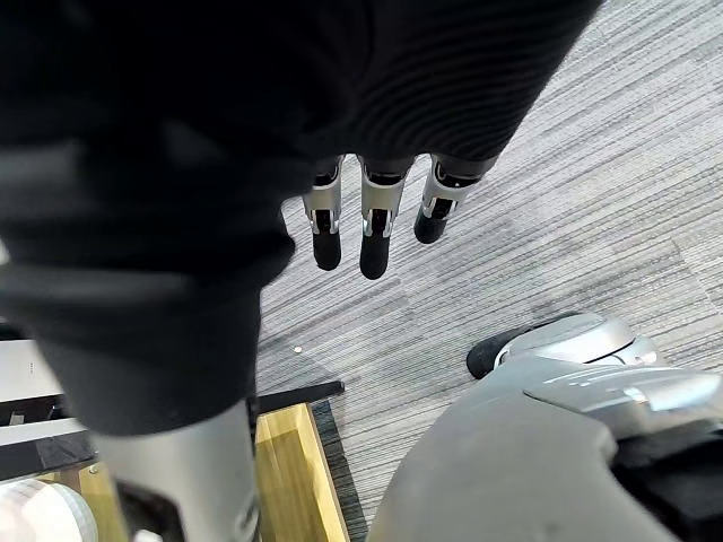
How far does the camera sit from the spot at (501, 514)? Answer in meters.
0.067 m
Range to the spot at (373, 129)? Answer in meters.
0.066 m
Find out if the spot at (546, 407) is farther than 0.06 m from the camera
yep
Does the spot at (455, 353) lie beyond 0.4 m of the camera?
yep
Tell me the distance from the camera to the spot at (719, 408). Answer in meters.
0.085 m
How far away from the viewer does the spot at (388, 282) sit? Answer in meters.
0.638 m
